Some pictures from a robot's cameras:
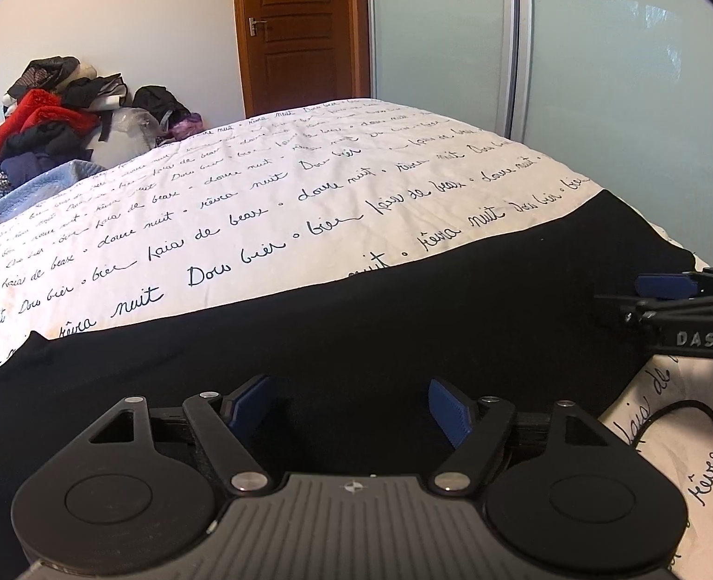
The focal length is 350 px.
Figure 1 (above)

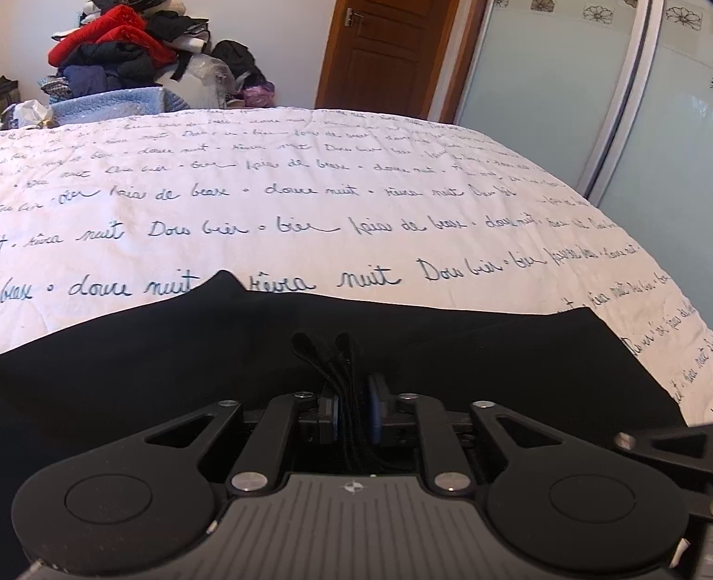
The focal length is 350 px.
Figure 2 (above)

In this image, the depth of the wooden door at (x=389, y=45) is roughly 203.3 cm.
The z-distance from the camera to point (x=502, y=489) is 5.5 cm.
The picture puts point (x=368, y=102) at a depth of 228.8 cm.
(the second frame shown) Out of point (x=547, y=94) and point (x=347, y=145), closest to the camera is point (x=347, y=145).
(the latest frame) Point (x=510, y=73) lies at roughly 105.4 cm from the camera.
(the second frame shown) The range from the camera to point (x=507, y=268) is 29.1 cm.
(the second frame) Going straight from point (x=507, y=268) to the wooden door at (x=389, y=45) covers 245.0 cm.
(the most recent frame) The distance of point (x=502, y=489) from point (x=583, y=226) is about 50.2 cm.
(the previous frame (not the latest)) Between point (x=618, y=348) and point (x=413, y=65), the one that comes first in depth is point (x=618, y=348).
